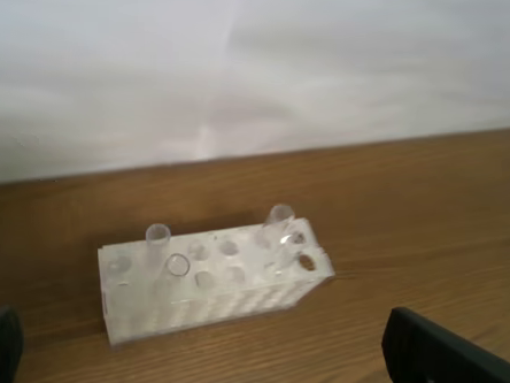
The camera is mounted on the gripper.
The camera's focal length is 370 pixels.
| finger-to-rack near [214, 290] gap (mm) | 187 |
